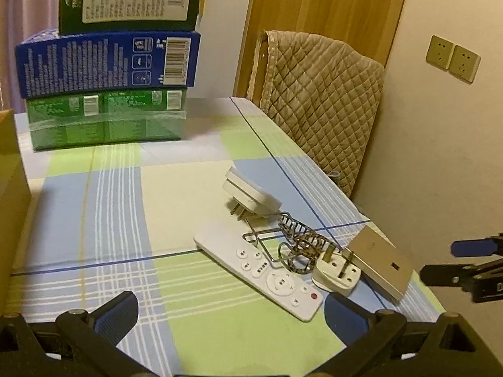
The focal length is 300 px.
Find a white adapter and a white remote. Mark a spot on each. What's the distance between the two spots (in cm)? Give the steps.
White adapter: at (249, 196), depth ≈ 33.9 cm
White remote: at (224, 244), depth ≈ 31.3 cm
Offset in the image plane ≈ 5.9 cm
Depth offset = 33.9 - 31.3 = 2.6 cm
Distance = sqrt(offset in the image plane^2 + depth offset^2) = sqrt(5.9^2 + 2.6^2) = 6.4 cm
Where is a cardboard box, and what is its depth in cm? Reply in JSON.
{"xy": [52, 65], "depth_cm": 33.4}
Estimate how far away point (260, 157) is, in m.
0.49
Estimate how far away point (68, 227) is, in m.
0.32
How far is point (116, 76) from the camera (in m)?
0.39
